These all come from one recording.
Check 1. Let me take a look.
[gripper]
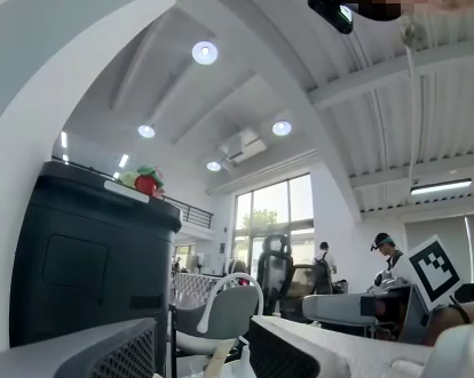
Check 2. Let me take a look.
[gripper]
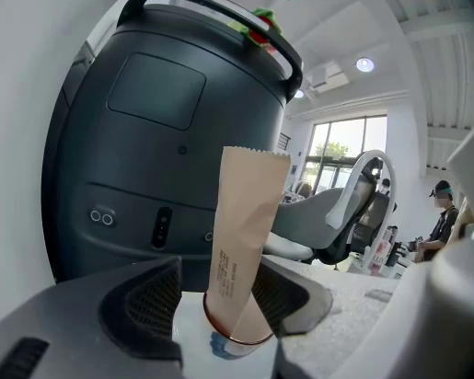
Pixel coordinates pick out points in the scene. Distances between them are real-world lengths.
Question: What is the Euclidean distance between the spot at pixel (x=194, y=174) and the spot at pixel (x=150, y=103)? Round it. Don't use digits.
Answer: fifteen centimetres

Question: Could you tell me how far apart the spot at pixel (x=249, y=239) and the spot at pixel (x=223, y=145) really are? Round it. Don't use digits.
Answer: twenty-two centimetres

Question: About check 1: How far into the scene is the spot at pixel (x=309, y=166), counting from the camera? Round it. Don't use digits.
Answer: five hundred seventy-five centimetres

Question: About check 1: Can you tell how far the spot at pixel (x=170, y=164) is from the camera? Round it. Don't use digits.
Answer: six hundred twenty-four centimetres

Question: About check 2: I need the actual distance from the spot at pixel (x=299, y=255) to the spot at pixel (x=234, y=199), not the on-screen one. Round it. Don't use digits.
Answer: seventy-three centimetres

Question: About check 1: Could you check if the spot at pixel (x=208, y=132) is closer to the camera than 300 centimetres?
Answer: no

